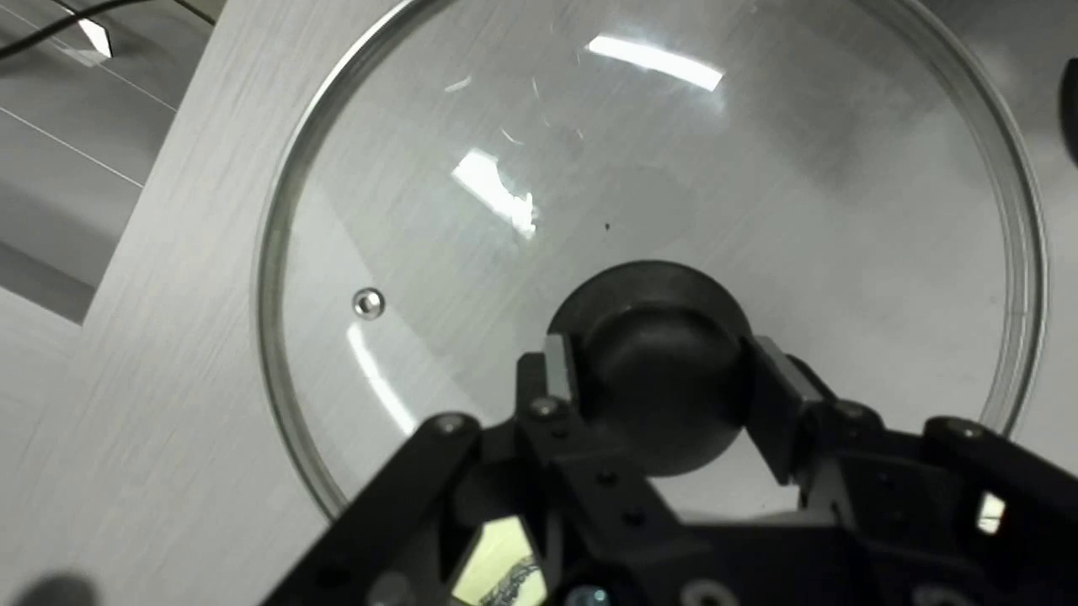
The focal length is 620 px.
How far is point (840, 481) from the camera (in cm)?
10.0
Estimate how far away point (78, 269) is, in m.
0.444
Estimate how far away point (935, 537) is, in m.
0.086
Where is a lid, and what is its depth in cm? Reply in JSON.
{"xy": [769, 141], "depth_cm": 34.0}
